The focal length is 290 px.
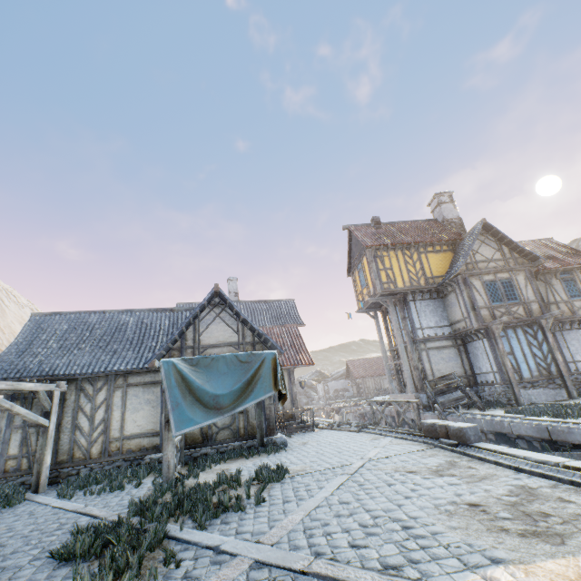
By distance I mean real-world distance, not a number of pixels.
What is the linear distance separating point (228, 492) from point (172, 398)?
9.06 feet

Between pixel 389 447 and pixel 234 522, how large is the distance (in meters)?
5.62

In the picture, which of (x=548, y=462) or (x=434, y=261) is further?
(x=434, y=261)

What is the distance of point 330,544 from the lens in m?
3.68

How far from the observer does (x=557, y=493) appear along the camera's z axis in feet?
14.1

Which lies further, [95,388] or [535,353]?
[535,353]

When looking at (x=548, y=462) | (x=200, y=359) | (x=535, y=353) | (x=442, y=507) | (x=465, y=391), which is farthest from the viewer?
(x=535, y=353)

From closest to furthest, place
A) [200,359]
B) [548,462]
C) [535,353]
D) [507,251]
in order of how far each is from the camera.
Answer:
[548,462] → [200,359] → [535,353] → [507,251]

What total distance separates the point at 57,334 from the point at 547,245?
28.6 m

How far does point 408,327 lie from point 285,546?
1580cm

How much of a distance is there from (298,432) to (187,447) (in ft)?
17.9

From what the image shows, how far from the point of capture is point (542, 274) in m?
17.6

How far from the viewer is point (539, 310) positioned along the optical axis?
15.7 m

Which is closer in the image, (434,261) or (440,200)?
(434,261)

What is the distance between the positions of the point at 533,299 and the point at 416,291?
5.90 metres

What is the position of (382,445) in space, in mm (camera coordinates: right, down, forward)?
(2857, 4799, 9008)

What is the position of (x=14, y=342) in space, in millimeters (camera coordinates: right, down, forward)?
(-10625, 2013, 11203)

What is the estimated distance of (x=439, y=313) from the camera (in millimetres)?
18016

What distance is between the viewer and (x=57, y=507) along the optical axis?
6.66 meters

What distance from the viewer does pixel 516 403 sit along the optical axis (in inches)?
552

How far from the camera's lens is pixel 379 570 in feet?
10.00

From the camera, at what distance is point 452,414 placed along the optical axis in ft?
45.0

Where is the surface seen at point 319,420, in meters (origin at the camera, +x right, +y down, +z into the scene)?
(1.77, 8.06, 17.97)
